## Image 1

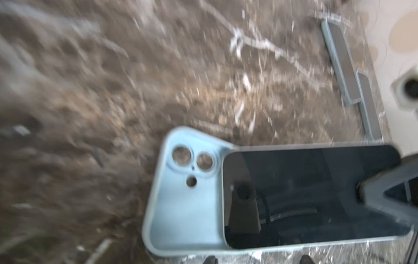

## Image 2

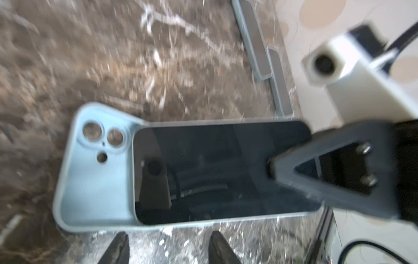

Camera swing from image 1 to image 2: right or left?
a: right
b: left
a: right
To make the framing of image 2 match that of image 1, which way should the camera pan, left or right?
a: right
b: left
b: left
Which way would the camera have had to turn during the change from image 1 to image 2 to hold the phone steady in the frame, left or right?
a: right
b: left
b: left
